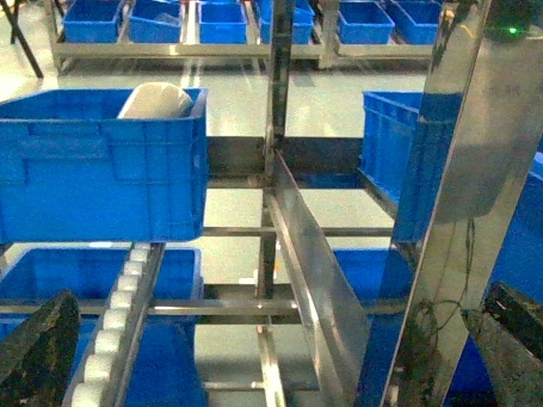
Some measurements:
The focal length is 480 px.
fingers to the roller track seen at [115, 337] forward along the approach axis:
24.3cm
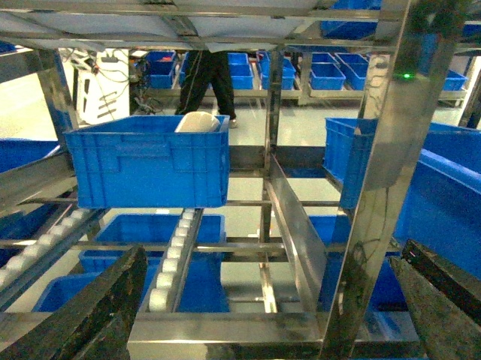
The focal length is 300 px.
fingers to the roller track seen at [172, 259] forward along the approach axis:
27.9cm
